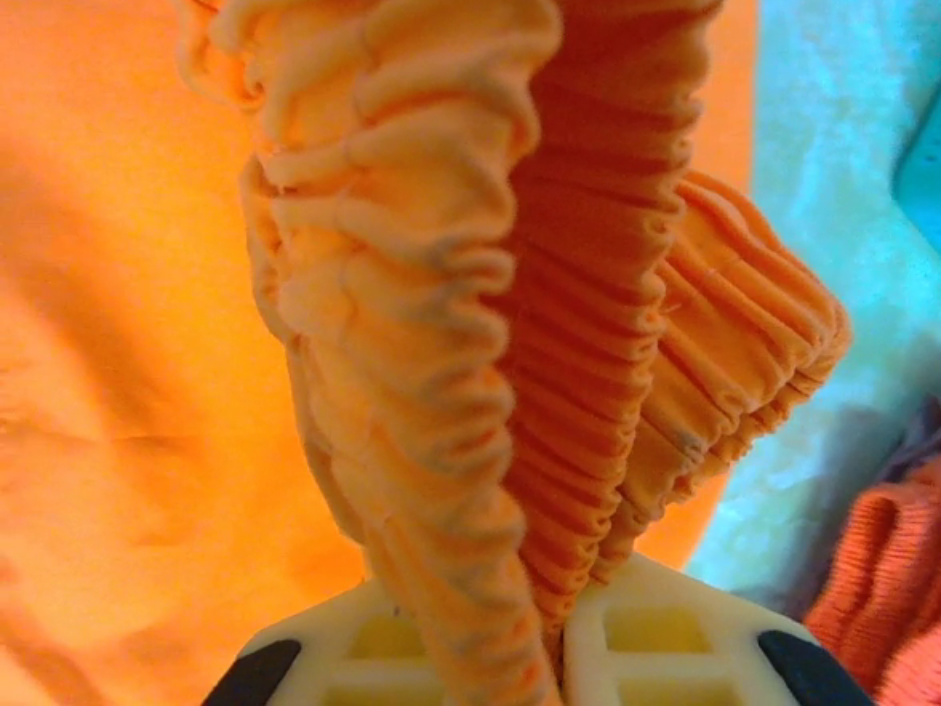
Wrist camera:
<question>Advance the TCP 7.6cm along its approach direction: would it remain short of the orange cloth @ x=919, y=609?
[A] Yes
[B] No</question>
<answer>[A] Yes</answer>
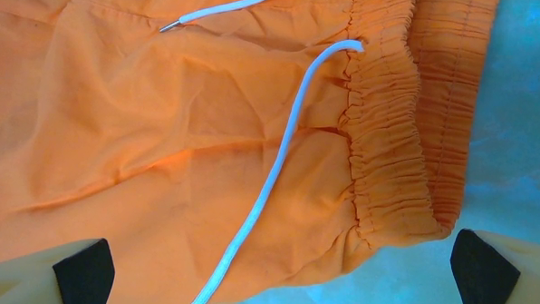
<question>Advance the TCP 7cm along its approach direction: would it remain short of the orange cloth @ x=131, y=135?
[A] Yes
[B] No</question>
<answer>[A] Yes</answer>
